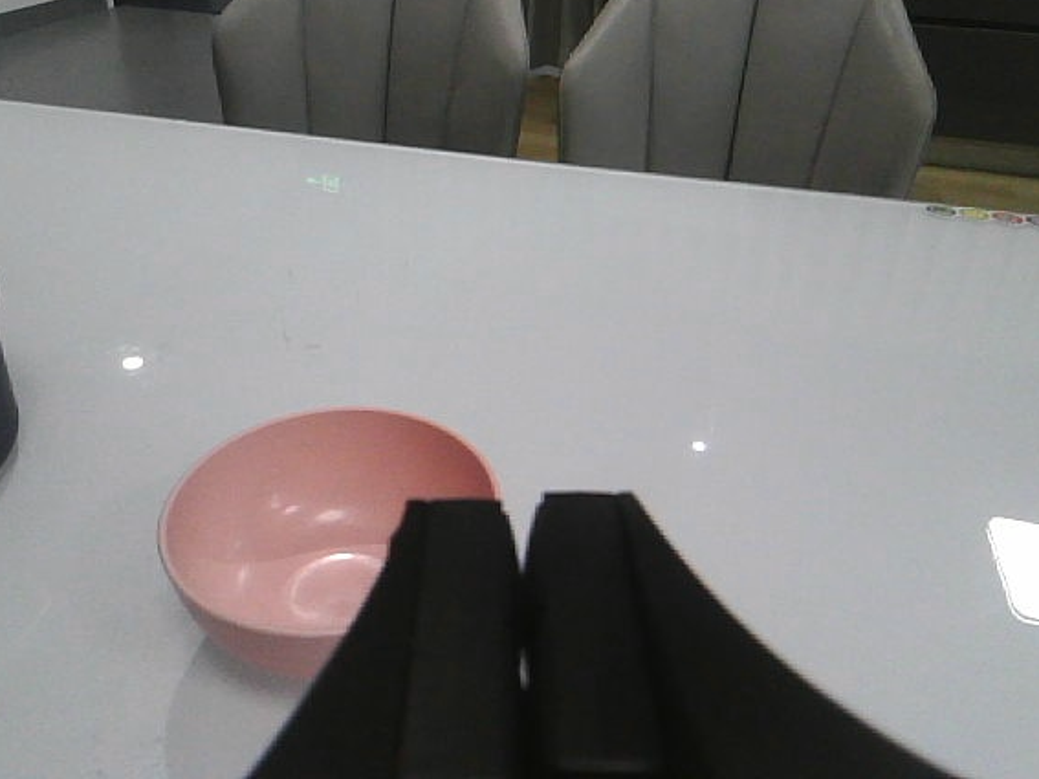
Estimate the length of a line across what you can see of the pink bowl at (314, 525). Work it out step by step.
Real size ≈ 13.0 cm
Opposite edges: (200, 624), (413, 417)
Size in the image = √((413 − 200)² + (624 − 417)²) = 297 px
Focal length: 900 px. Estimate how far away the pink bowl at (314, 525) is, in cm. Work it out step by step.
Distance from the camera = focal length × real size ÷ size in the image = 900 × 13.0 ÷ 297 = 39.4 cm
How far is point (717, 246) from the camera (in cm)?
73.3
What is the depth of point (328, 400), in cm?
52.8
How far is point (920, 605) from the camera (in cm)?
40.7
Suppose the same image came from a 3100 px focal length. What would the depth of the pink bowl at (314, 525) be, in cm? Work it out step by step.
Distance from the camera = focal length × real size ÷ size in the image = 3100 × 13.0 ÷ 297 = 135.7 cm
